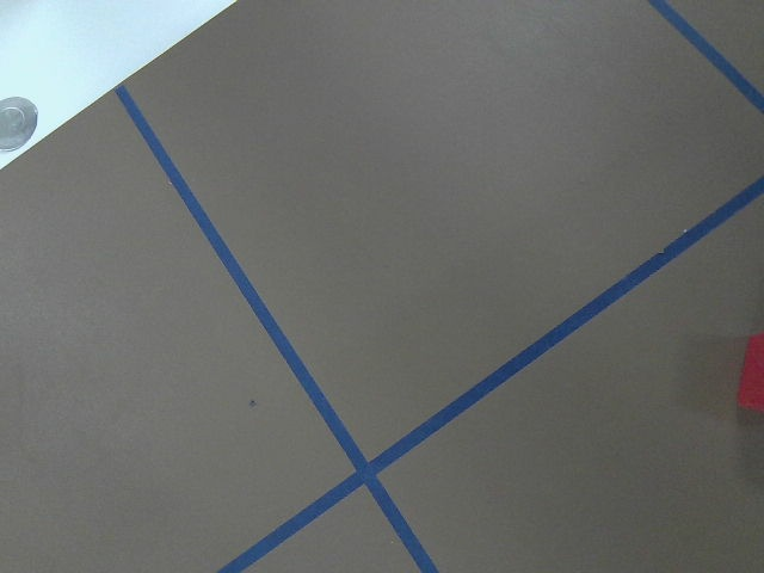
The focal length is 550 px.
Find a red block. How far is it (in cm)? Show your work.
Position in the image: (752, 381)
Opposite edges: (750, 338), (750, 407)
Size in the image = 407 - 338 = 69 px
Real size ≈ 4.8 cm
Distance = focal length * real size / size in the image = 550 * 4.8 / 69 = 38.3 cm
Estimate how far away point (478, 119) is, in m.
0.447
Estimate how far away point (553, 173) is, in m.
0.430
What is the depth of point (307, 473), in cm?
40.9
